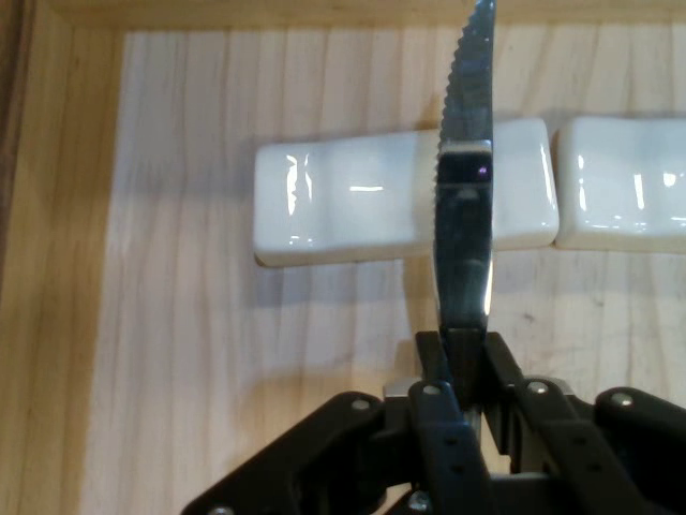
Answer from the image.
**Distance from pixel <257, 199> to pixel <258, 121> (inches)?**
1.7 inches

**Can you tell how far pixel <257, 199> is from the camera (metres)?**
0.229 metres

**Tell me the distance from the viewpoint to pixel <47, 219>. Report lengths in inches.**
10.1 inches

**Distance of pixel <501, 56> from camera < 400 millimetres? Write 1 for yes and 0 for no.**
1

